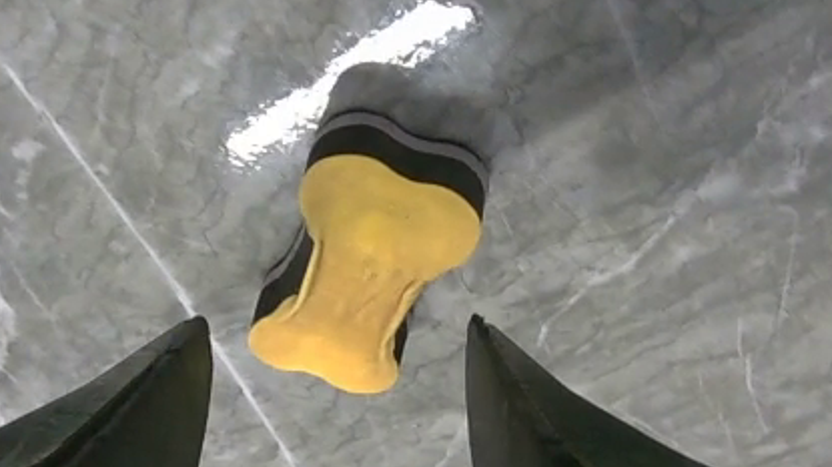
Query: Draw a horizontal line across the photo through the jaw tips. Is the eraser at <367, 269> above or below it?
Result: above
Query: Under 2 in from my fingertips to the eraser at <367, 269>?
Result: yes
